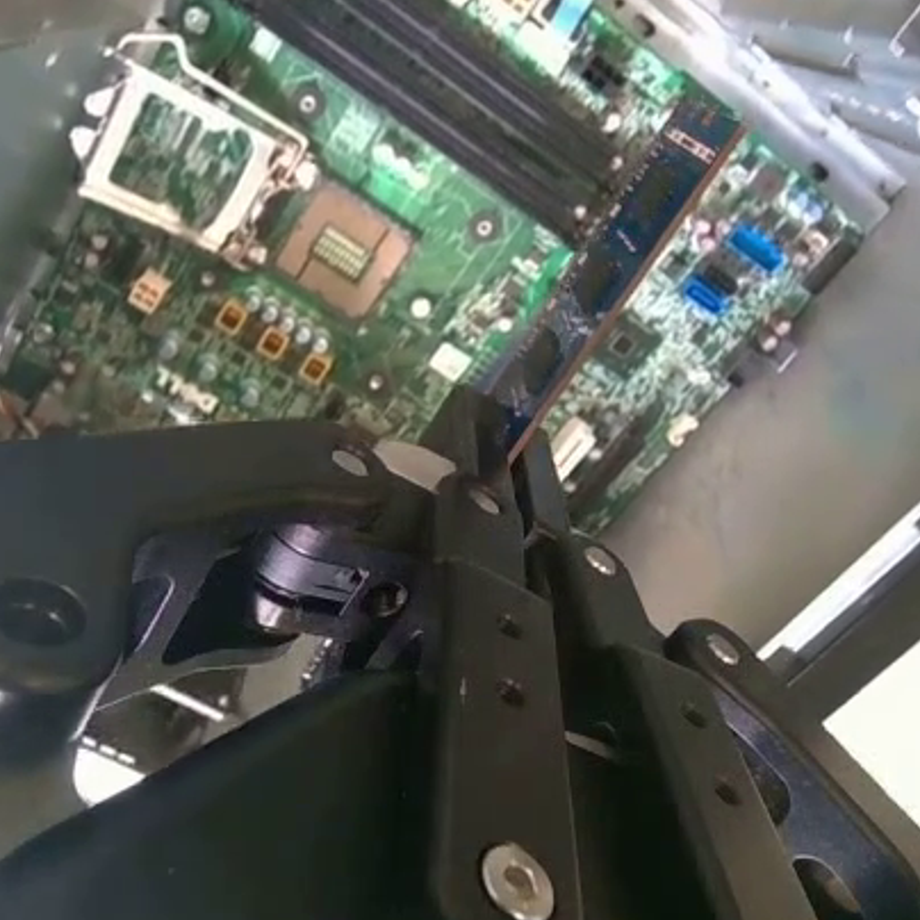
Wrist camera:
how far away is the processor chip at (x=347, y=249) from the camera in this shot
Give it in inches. Roughly 13.2 inches.
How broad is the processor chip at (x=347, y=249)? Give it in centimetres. Roughly 4.0 centimetres.
